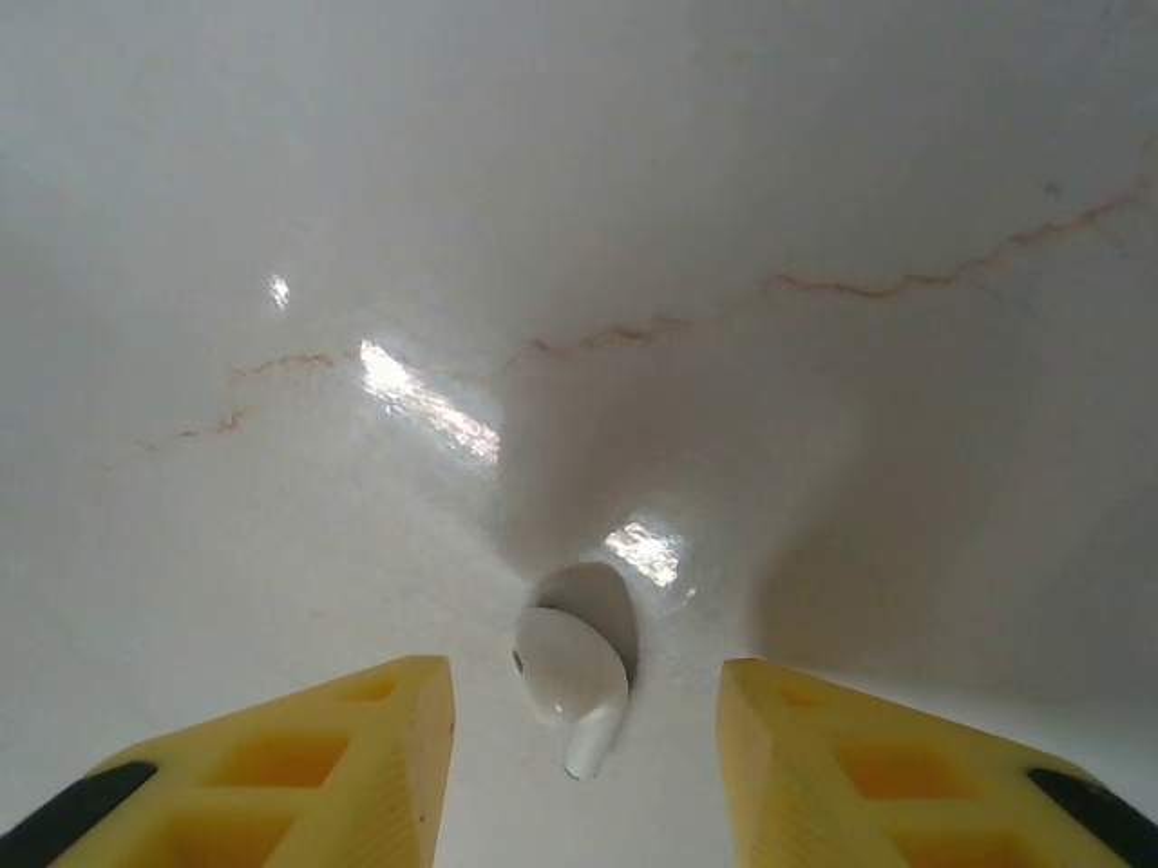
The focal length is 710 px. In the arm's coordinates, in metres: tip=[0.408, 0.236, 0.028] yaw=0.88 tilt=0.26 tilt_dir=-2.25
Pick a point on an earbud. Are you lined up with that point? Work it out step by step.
Earbud: pixel (572, 673)
Spot straight below the gripper: (591, 671)
Error right in the image ≈ -0.002 m
Error up in the image ≈ -0.001 m
Image right, in the arm's axes = (cos(yaw), sin(yaw)) = (cos(0.88), sin(0.88)) = (0.637, 0.771)
Image up, in the arm's axes = (-sin(yaw), cos(yaw)) = (-0.771, 0.637)
Move = error right · image right + error up · image up = -0.002 · (0.637, 0.771) + (-0.001) · (-0.771, 0.637) = (-0.001, -0.002) m
Goal = tip + move = (0.408, 0.236) + (-0.001, -0.002) = (0.407, 0.234) m
Length of the move = √((-0.001)² + (-0.002)²) = 0.002 m
Lined up (within 0.02 m)? 0.002 < 0.02, so yes
